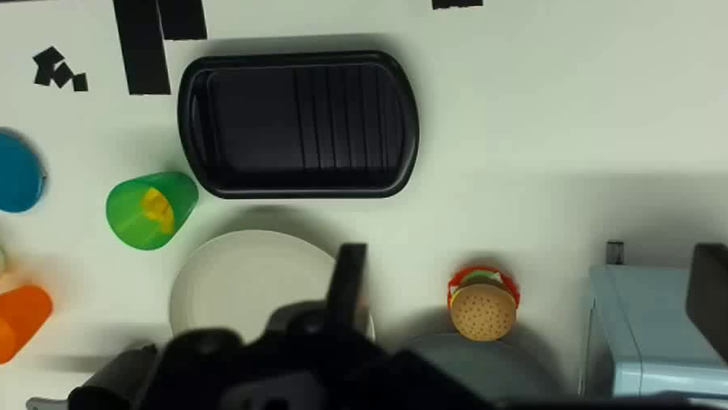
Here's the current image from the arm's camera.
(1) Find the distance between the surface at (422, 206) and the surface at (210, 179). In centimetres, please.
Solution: Straight line: 23.3 cm.
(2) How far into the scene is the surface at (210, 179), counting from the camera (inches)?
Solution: It's 26.2 in away.
